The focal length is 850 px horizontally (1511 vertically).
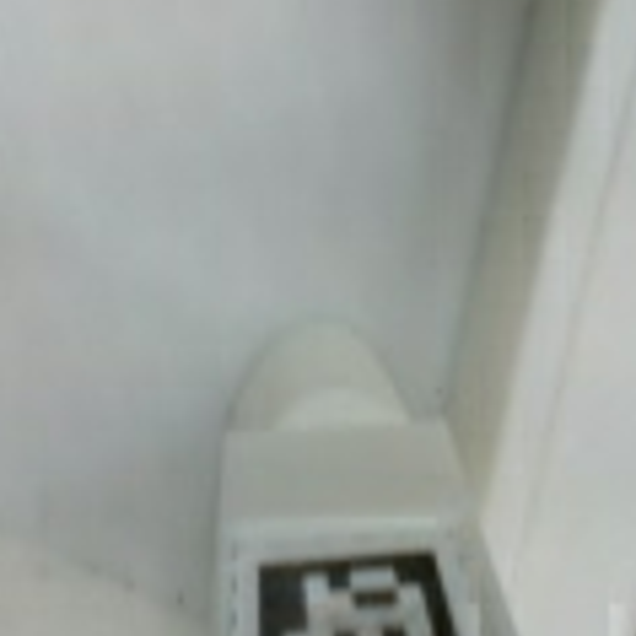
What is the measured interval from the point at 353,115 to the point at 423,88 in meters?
0.012

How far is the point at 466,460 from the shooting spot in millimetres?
135

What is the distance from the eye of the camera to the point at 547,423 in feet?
0.407

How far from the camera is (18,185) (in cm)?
13.8

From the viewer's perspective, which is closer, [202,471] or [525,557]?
[525,557]

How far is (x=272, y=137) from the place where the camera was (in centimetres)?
14.1

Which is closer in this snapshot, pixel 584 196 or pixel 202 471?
pixel 584 196

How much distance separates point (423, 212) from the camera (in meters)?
0.146

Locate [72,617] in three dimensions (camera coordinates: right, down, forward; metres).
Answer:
(-0.039, 0.027, 0.135)

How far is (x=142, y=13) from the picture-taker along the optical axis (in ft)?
0.448

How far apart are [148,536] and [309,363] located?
1.32 inches

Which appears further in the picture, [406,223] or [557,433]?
[406,223]

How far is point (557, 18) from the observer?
132 mm

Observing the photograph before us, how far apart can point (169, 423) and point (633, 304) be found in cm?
7.5

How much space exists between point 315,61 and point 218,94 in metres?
0.016

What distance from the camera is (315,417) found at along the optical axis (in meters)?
0.133

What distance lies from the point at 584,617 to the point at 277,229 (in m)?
0.060

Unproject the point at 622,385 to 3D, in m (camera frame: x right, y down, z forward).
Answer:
(0.044, 0.006, 0.124)

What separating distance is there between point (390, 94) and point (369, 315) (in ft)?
0.070

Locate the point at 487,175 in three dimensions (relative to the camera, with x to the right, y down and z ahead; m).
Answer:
(0.029, -0.014, 0.146)

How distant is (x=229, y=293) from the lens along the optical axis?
0.471ft
